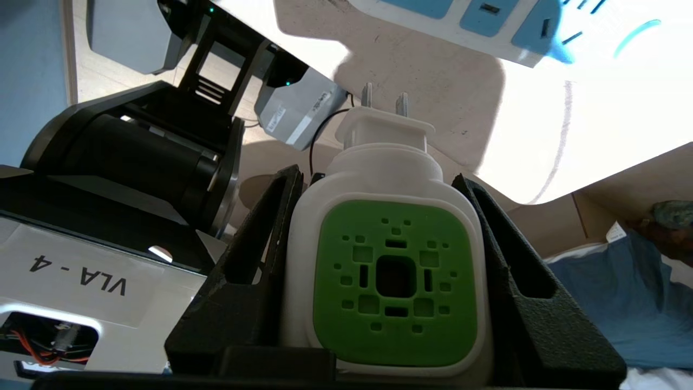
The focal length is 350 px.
Estimate, in the real 3D scene, the distance from point (x=677, y=315) to the power strip @ (x=476, y=21). (Unit: cm) A rough figure will do. Say it as you would aloud. one hundred twenty-six centimetres
Estimate, in the real 3D scene, the distance from point (x=374, y=31) to point (x=594, y=254). (Unit: cm) A rough figure will do. Say it as you would aloud. one hundred twenty centimetres
Estimate, in the real 3D scene, the distance from point (x=661, y=103) to point (x=675, y=179). (Unit: cm) A rough figure will do. Say it as you would aloud. one hundred forty-two centimetres
Estimate, in the real 3D scene, the distance from point (x=590, y=278) to point (x=543, y=363). (Unit: cm) A rough figure will do. Say it as you would aloud. one hundred twenty-five centimetres
Depth estimate for the power strip @ (x=476, y=21), please. (Unit: cm) A rough figure will do. Say it as you would aloud. fifteen centimetres
Checking: how far is point (x=590, y=278) from my camera right now (cm)? A rough figure will do. Say it as you would aloud. one hundred seven centimetres
